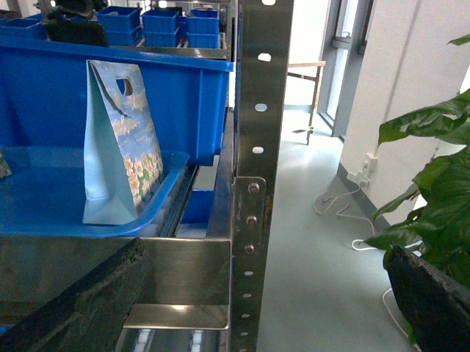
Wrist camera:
From the hand's current position, the flower gift bag at column 121, row 150 is to the left.
The gripper's remaining advance to be level with the flower gift bag at column 121, row 150 is 0.166 metres.
